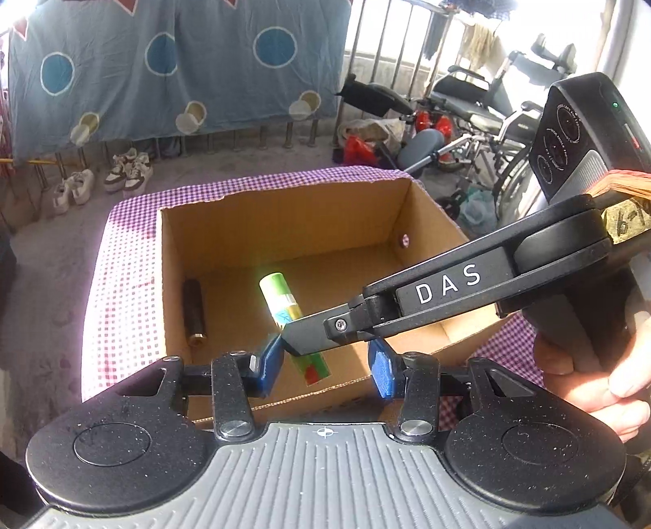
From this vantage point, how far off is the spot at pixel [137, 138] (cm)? Approximately 112.2 cm.
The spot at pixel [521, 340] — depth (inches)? Approximately 13.3 in.
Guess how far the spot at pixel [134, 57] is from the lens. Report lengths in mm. Approximately 844 mm.
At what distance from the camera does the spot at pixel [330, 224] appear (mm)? Approximately 357 mm.
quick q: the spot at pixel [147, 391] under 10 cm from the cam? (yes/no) Yes.
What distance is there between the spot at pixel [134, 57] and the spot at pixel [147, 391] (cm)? Approximately 140.8 cm.
